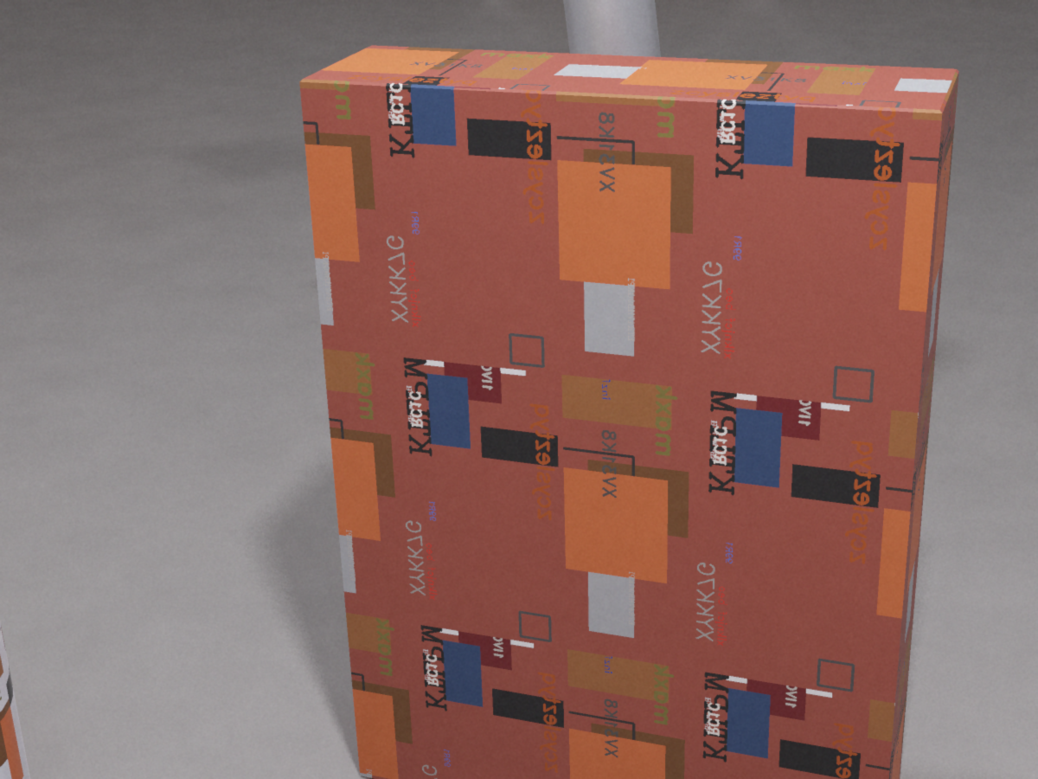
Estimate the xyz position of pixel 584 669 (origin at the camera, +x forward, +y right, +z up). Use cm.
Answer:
(55.6, 2.3, -10.0)

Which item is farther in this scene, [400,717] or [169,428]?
[169,428]

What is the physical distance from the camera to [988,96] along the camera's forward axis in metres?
1.606

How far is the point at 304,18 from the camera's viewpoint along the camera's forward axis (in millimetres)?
2133

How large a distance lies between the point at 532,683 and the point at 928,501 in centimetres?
32.1

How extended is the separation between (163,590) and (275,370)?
10.59 inches

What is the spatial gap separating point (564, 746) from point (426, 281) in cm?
18.3

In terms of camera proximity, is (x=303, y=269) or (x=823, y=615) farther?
(x=303, y=269)

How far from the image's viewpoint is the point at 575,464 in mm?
523

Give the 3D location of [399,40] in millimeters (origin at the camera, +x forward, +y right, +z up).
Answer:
(1974, -152, 443)

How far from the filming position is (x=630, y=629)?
0.542m

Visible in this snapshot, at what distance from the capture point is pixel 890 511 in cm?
49.2

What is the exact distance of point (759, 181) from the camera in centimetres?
46.4

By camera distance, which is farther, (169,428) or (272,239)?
(272,239)

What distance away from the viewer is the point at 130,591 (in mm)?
748

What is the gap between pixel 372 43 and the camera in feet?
6.425

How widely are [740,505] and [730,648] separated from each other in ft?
0.183
